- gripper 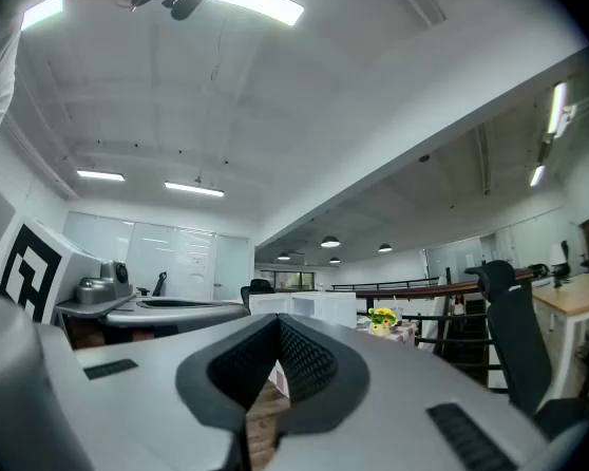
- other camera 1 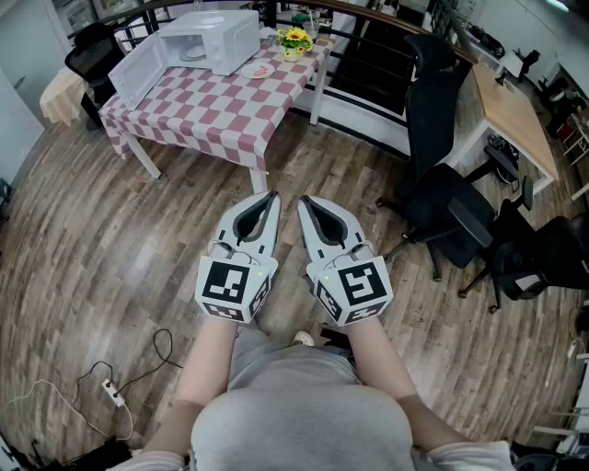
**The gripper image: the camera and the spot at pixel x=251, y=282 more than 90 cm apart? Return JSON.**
{"result": true}

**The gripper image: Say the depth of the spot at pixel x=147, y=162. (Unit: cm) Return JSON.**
{"result_cm": 270}

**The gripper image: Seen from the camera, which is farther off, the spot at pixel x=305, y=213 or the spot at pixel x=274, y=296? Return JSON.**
{"result": "spot at pixel x=305, y=213"}

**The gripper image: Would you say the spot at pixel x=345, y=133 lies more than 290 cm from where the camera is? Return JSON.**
{"result": false}

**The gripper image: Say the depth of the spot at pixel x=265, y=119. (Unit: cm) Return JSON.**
{"result_cm": 243}

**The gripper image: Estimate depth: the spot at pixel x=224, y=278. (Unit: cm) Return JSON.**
{"result_cm": 378}

